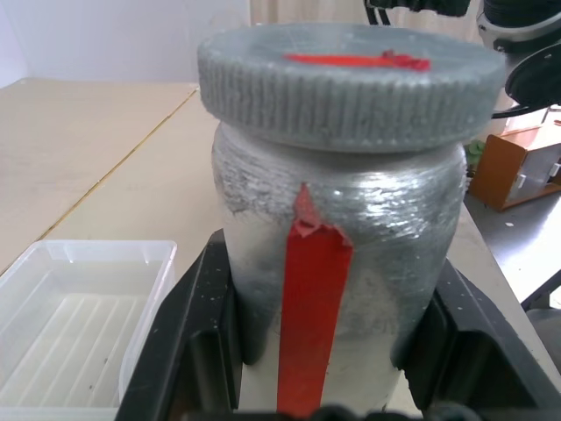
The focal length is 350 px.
Question: From the camera, how far is the point at <116, 170>? Measure in centimeters. Answer in a sentence.
Answer: The point at <116, 170> sits about 40.6 cm away.

Question: At what distance from the camera does the point at <342, 217> appear? Measure in centimeters. Answer in a sentence.
Answer: It's roughly 5.3 cm from the lens.

Question: Give an estimate of the distance between the point at <223, 315> and the point at <461, 324>. Measure in centimeters. Tell me briefly.
Answer: Looks like 4.3 cm.

Question: For this image, is the camera closer to the point at <10, 373> or not, when compared with the point at <229, 283>? Yes or no?
Answer: no

Question: camera to the point at <43, 249> distance pls
Measure in centimeters. Tell me briefly.
Answer: Approximately 23.4 cm.

Question: What is the depth value of the point at <461, 324>? Measure in centimeters. Tell me briefly.
Answer: Roughly 6.1 cm.

Question: What's the camera depth reading for the point at <223, 315>? Measure in centimeters. Tell me briefly.
Answer: Somewhere near 6.2 cm.

